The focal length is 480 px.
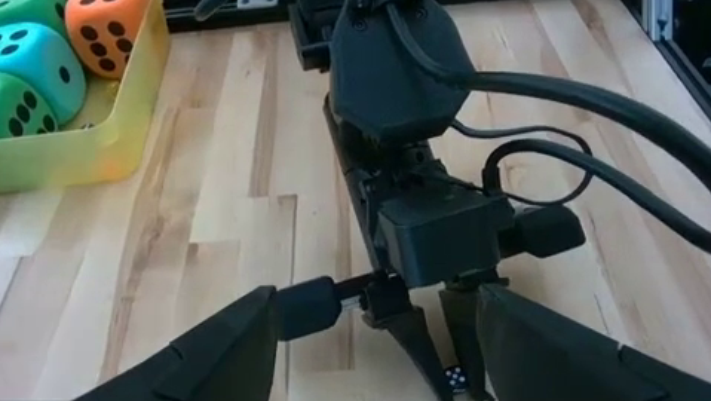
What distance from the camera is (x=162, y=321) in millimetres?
339

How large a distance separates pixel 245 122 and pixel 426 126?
11.44 inches

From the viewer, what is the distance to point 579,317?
32.1 cm

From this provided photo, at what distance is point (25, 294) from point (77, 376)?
94 millimetres

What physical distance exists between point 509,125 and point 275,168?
0.706ft

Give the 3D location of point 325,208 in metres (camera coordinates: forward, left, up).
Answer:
(0.396, 0.025, -0.007)

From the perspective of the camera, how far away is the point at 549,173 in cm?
40.4

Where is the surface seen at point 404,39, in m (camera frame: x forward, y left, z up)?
(0.219, -0.022, 0.072)

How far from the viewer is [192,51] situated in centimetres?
56.2

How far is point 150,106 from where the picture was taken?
1.599 ft

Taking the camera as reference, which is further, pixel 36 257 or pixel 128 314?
pixel 36 257

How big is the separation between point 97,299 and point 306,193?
18.3 centimetres

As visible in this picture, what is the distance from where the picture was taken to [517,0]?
57.7 cm

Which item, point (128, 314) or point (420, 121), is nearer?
point (420, 121)

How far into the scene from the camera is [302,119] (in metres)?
0.470

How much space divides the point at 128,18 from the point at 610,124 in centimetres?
48.2

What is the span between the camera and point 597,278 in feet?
1.112

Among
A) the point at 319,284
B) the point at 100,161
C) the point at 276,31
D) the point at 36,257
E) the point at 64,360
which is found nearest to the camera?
the point at 319,284

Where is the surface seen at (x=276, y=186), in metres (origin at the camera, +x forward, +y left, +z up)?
(0.415, 0.068, 0.012)

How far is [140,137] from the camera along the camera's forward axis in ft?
1.482

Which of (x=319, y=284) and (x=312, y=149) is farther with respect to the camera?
(x=312, y=149)

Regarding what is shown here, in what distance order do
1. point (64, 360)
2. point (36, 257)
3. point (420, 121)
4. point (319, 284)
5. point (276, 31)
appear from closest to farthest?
point (420, 121), point (319, 284), point (64, 360), point (36, 257), point (276, 31)

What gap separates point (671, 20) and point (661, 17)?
12 mm
